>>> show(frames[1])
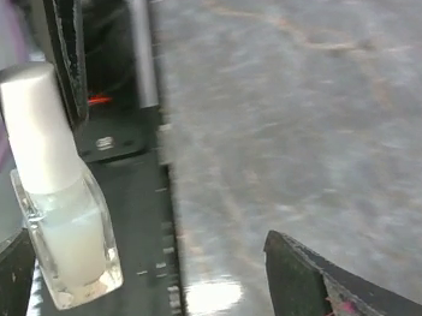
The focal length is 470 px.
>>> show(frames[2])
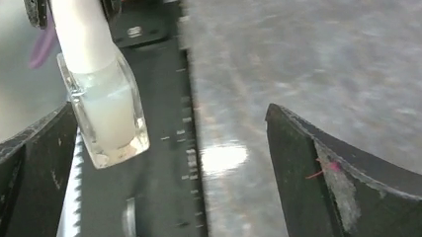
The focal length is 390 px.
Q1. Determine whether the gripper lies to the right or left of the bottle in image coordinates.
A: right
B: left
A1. A

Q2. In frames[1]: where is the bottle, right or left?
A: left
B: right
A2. A

